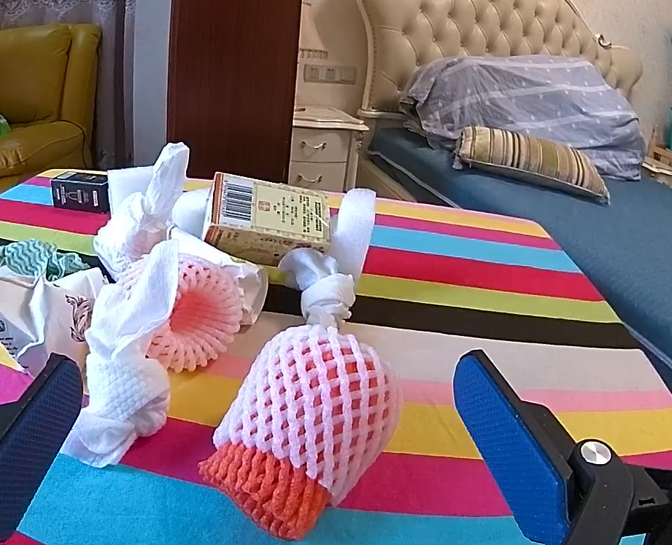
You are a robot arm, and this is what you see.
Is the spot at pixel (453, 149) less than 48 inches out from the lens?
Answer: no
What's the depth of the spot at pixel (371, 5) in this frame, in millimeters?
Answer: 1786
